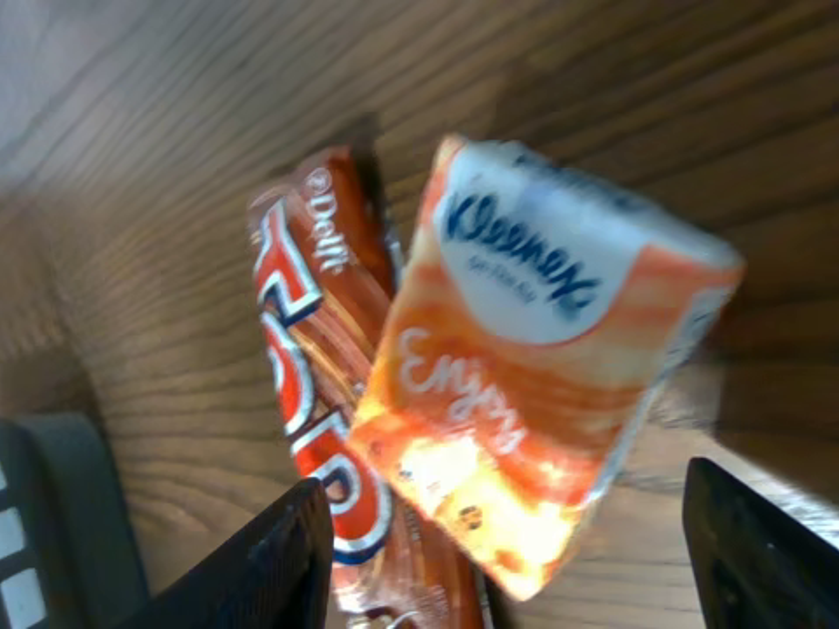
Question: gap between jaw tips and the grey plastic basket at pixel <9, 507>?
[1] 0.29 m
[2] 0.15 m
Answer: 1

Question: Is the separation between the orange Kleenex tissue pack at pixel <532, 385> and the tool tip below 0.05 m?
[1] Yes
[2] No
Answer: 1

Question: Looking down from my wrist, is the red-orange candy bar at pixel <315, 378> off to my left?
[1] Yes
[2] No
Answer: 1

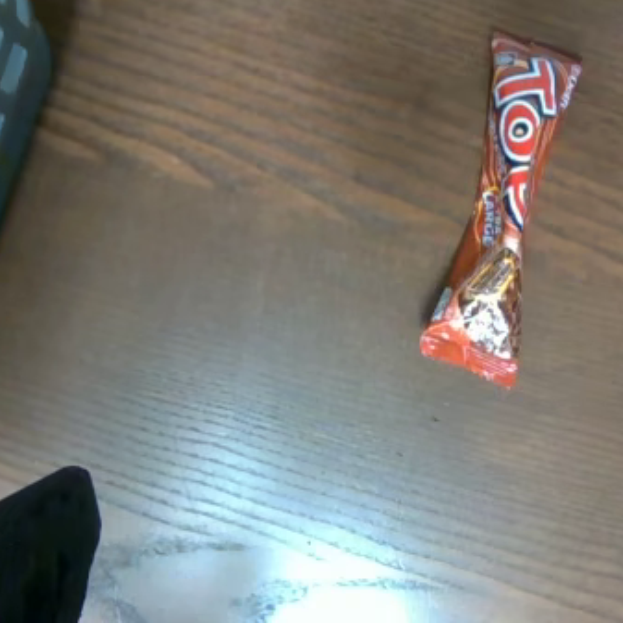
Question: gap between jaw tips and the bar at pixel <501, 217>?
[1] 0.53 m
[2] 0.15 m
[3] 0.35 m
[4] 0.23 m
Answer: 4

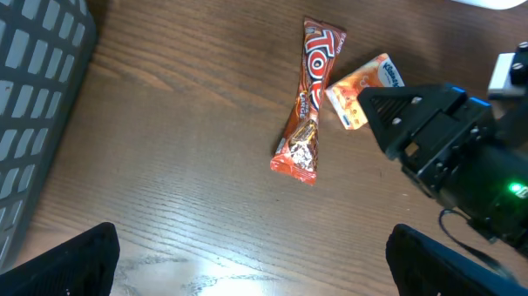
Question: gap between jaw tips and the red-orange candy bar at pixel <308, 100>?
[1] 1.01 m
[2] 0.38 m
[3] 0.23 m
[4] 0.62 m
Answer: 3

